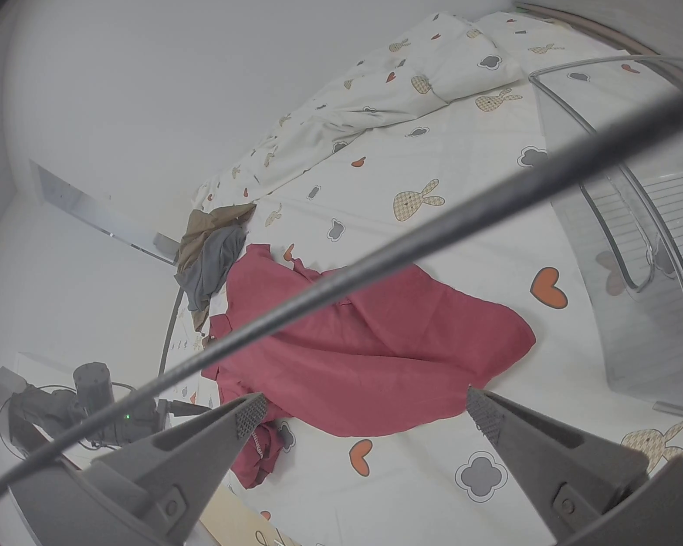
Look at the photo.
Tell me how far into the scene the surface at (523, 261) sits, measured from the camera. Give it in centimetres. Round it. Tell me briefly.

Depth: 19 centimeters.

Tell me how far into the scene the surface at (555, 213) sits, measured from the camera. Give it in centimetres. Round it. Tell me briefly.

Depth: 18 centimeters.

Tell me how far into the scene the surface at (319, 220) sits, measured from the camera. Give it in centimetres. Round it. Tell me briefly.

Depth: 47 centimeters.

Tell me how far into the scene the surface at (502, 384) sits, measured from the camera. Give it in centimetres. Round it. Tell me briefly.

Depth: 16 centimeters.

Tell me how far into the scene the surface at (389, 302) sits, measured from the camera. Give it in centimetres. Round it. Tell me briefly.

Depth: 24 centimeters.

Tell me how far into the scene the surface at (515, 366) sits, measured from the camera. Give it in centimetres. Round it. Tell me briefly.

Depth: 16 centimeters.

